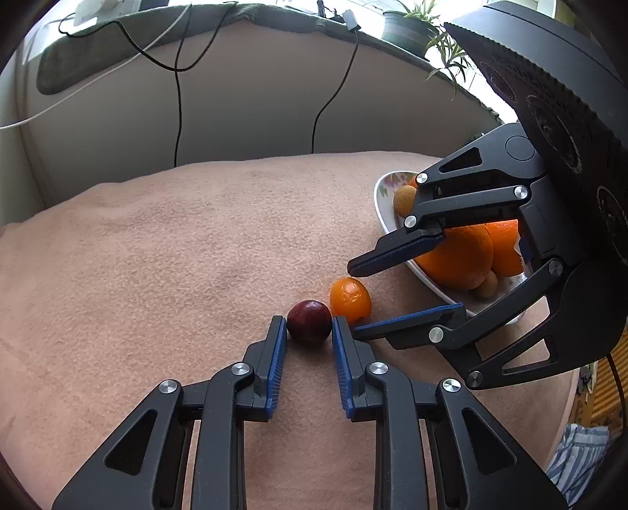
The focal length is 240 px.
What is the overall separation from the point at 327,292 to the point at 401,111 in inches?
19.79

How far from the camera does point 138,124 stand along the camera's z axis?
0.744ft

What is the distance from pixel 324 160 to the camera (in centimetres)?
26.0

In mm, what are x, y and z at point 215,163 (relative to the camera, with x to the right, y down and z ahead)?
(-94, -97, 214)

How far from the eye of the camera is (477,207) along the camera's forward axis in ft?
0.298

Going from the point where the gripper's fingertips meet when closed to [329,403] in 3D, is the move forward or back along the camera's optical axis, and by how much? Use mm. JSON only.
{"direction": "back", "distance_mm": 25}

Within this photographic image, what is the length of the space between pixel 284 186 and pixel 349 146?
316 millimetres

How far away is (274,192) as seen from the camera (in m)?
0.201

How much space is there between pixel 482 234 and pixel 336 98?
0.356m

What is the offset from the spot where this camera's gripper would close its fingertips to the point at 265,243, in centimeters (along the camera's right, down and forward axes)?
(-3.0, -4.6, 3.1)

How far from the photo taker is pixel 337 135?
0.418 m

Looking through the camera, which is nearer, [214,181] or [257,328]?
[257,328]

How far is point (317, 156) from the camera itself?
26.6cm

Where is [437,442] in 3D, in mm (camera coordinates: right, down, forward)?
(39, 56, 50)

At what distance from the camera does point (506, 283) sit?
17.0cm

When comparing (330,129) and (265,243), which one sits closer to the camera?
(265,243)

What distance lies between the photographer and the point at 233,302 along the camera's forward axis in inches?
5.11

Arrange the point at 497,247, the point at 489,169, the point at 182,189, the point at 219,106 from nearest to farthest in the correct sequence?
the point at 489,169, the point at 497,247, the point at 182,189, the point at 219,106

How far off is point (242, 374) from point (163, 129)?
13.29 inches

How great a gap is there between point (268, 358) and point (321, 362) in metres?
0.044

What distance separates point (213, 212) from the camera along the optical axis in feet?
0.552

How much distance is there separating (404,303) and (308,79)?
1.163 ft

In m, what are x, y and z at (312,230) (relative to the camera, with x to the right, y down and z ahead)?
(0.002, -0.023, 0.179)

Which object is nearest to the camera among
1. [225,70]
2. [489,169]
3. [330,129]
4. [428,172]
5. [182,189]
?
[489,169]

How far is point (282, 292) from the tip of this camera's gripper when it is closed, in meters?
0.025

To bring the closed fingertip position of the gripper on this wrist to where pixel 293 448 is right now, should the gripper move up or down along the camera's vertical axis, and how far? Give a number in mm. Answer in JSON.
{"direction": "down", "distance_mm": 53}
